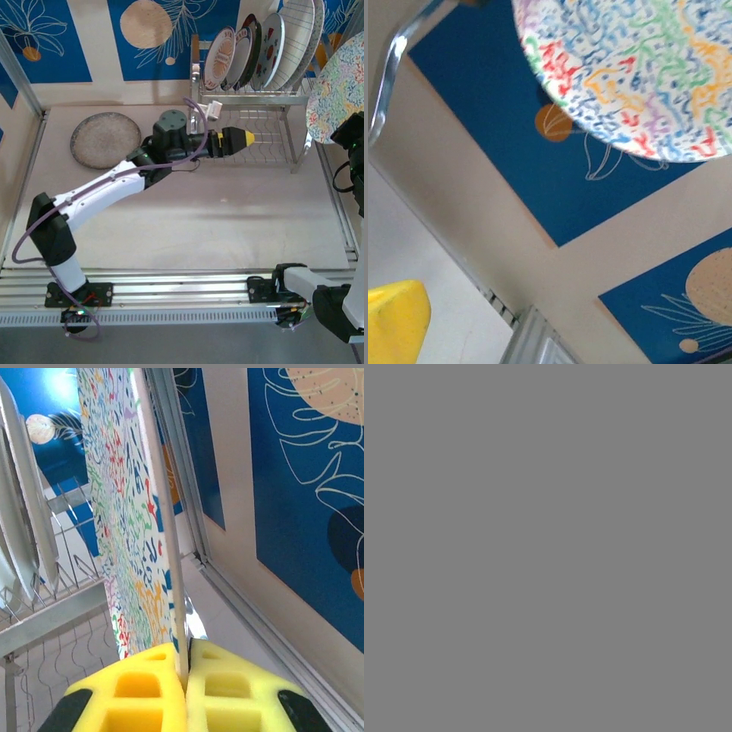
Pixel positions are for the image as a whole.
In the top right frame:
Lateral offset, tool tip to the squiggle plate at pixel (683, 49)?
right: 6.8 cm

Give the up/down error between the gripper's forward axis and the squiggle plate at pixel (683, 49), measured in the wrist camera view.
up: 4.4 cm

